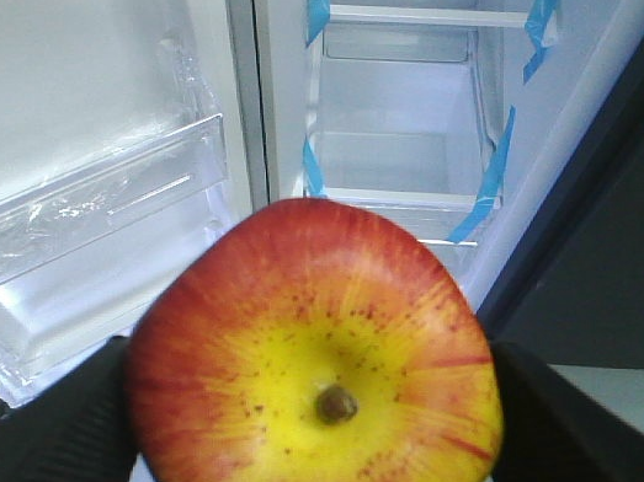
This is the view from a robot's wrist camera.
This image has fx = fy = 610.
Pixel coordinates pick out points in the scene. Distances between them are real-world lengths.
From pixel (221,426) to pixel (530,339) it is 1.04 meters.
Pixel (143,155) sits 0.47 meters from the camera.
The estimated depth of pixel (491,70) from the camera is 1.01 meters.
The camera sees pixel (81,197) at a depth of 0.46 meters.
Along the camera's viewing axis, pixel (221,426) is 0.09 meters out.
